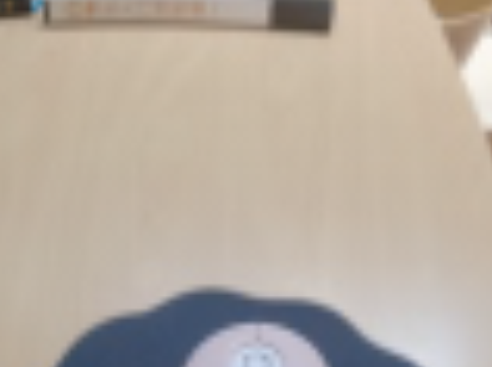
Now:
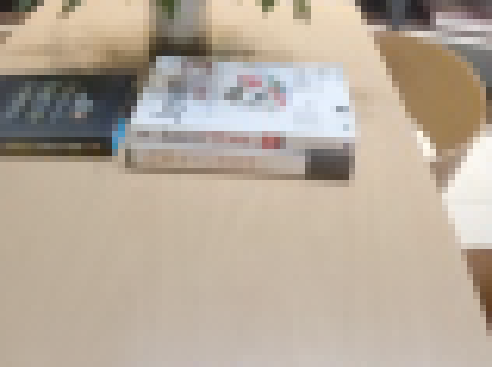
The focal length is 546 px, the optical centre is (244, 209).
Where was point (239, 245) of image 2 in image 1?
[166, 110]
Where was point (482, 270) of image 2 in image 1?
out of view
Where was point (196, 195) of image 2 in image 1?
[122, 52]
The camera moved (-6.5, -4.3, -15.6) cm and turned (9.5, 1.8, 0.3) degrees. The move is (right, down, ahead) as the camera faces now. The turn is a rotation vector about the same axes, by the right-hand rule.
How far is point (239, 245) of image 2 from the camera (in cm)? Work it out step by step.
In image 1: (166, 110)
Lens distortion: small
With the camera's turn undone = (166, 110) rotated by (-9.5, -1.8, -0.3) degrees = (149, 202)
Disparity in x = 149 − 239 = -90 px
Pixels from centre = 149 − 244 = -95 px
Depth = (focal length × move right − pixels from centre × move ahead) / disparity = (546 × (-6.5) − (-95) × (-15.6)) / (-90) = (-3549 − 1482) / (-90) = -5031 / (-90) = 55.9 cm
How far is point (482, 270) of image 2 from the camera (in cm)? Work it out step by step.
In image 1: out of view, so can't triangulate
Depth ≈ 60.9 cm
